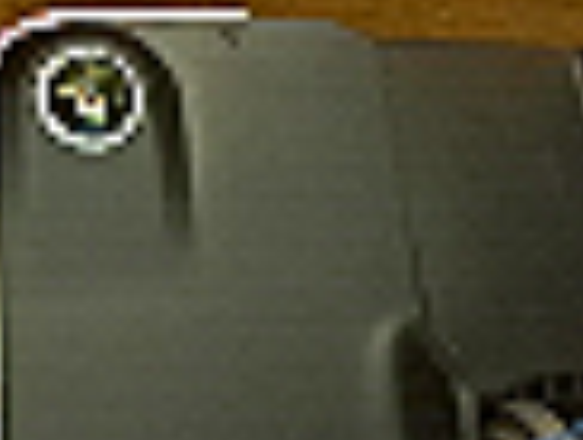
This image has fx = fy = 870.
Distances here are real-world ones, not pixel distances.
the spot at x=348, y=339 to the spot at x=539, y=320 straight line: 6 inches
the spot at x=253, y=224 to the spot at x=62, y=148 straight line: 4 inches
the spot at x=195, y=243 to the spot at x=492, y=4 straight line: 17 inches
